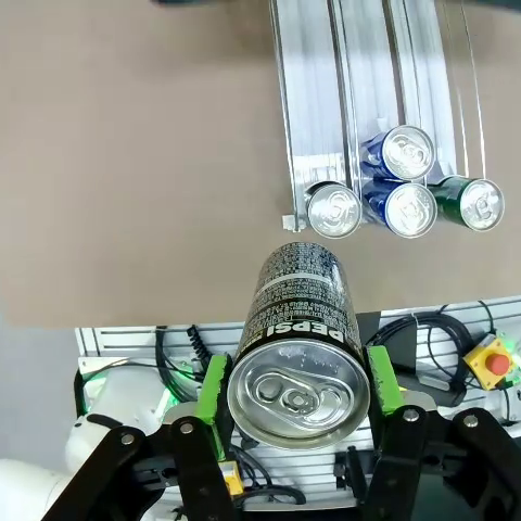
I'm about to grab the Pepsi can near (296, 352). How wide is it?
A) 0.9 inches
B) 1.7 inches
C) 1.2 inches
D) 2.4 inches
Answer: B
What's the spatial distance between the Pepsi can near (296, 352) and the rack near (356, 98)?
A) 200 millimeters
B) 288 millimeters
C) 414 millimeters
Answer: C
